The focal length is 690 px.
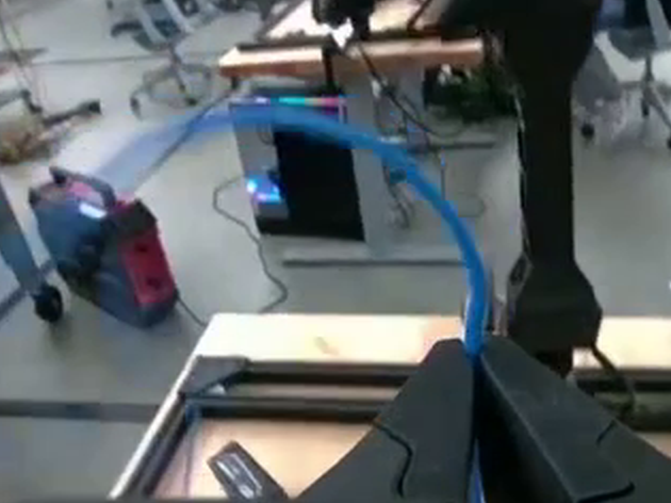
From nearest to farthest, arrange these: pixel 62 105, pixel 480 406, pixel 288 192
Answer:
pixel 480 406 → pixel 288 192 → pixel 62 105

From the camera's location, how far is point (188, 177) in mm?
3308

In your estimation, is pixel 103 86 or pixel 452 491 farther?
pixel 103 86

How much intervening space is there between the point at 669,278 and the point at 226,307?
4.726 ft

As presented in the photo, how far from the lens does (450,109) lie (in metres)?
3.321

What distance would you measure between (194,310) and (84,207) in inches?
18.54

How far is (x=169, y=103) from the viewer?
4192 millimetres

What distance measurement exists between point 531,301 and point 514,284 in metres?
0.024

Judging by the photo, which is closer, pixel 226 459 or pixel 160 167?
pixel 226 459

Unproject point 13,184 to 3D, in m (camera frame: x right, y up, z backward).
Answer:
(-1.538, 0.325, -3.501)

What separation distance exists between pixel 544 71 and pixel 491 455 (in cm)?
47.0

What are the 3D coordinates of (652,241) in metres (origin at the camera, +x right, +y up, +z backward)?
(1.093, 0.033, -2.271)

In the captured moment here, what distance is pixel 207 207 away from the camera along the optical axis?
300.8 centimetres

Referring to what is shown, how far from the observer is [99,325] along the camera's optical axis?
2.365m

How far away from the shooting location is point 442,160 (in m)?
2.993

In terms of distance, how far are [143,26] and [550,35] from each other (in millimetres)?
4005

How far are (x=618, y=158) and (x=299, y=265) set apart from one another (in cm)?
144.4

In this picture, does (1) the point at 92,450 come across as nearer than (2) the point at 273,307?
Yes

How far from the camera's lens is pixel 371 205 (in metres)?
2.365

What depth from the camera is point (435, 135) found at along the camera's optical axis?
10.538ft

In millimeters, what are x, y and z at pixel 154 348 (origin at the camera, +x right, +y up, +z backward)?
(-550, -298, -2198)

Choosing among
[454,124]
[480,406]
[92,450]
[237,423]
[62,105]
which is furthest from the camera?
[62,105]

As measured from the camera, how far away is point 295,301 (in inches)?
90.59
